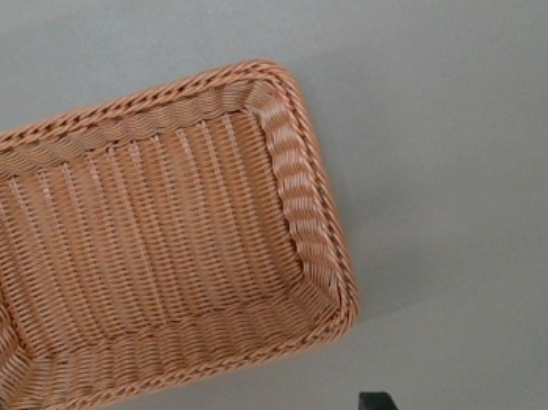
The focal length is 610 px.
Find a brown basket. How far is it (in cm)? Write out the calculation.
Position in the image: (90, 116)
Edge pixels: (86, 109), (169, 385)
Size in pixels = sqrt((169 - 86)**2 + (385 - 109)**2) = 288 px
True size ~ 24.1 cm
Depth = focal length * true size / size in pixels = 610 * 24.1 / 288 = 51.0 cm
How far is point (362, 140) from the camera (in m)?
0.55
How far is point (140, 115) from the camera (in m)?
0.50
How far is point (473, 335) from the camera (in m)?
0.57
